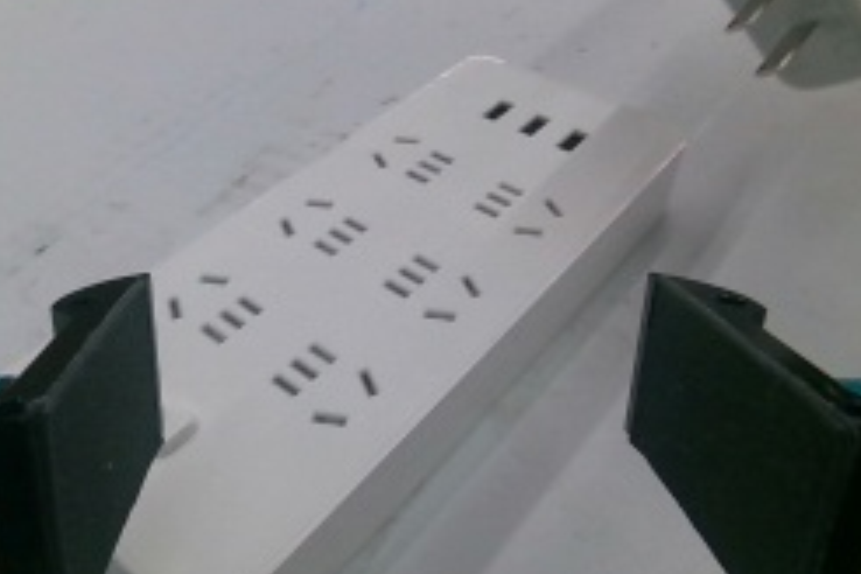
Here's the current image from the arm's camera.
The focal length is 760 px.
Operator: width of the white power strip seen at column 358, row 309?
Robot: 90 millimetres.
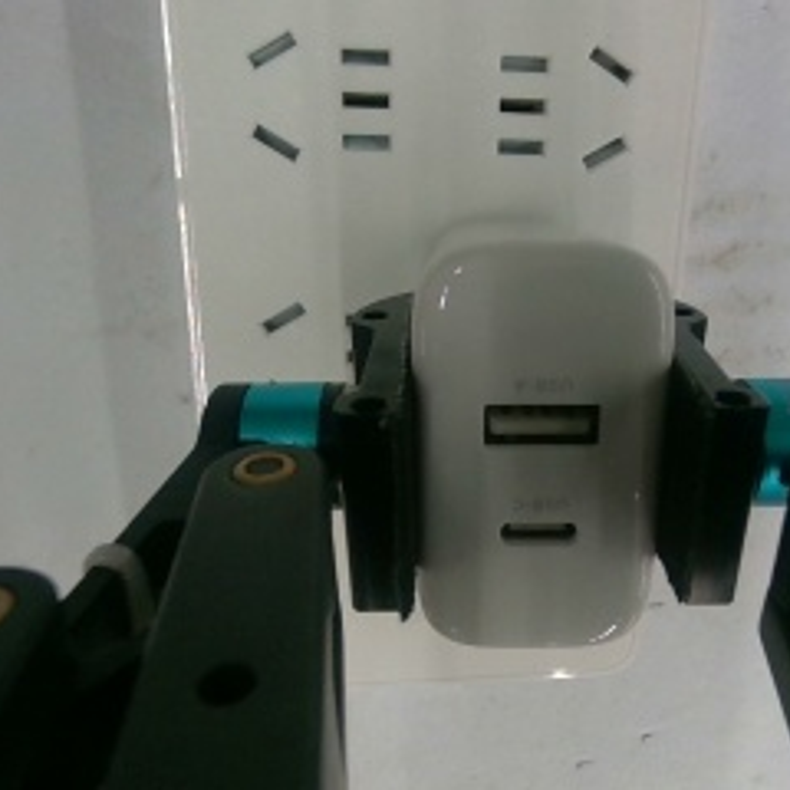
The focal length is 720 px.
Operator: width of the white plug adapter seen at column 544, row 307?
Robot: 30 millimetres.
